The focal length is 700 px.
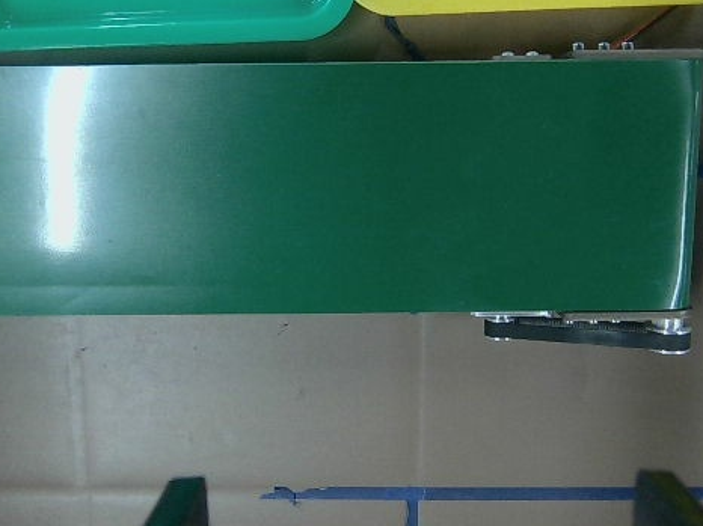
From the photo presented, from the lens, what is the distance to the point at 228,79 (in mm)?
399

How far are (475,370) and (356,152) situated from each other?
0.20 m

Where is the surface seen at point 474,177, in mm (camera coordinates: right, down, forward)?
(72, -51, 406)

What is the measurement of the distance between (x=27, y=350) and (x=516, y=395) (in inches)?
14.00

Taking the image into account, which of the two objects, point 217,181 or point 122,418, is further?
point 122,418

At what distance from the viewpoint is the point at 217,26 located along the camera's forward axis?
17.15 inches

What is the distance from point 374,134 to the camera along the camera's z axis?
40.3 cm

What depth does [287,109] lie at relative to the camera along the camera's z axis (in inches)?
15.82

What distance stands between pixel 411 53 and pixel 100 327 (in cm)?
29.2

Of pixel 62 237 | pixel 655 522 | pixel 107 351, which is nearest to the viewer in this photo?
pixel 655 522

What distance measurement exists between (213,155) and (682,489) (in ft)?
1.07

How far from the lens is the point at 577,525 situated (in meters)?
0.53

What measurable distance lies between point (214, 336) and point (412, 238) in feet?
0.58

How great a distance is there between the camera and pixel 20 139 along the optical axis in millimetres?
409

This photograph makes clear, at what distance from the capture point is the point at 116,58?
1.520 ft

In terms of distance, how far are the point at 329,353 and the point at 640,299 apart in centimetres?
21.5

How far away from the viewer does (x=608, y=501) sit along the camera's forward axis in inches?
20.71

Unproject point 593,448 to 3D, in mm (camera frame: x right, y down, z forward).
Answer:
(179, 137, 518)

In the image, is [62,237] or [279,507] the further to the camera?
[279,507]

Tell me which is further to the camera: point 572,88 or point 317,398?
point 317,398

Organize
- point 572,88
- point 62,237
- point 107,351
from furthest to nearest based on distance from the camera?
point 107,351 → point 62,237 → point 572,88

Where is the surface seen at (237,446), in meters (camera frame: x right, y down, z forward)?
(-0.084, 0.136, 0.524)

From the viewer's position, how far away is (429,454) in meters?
0.52
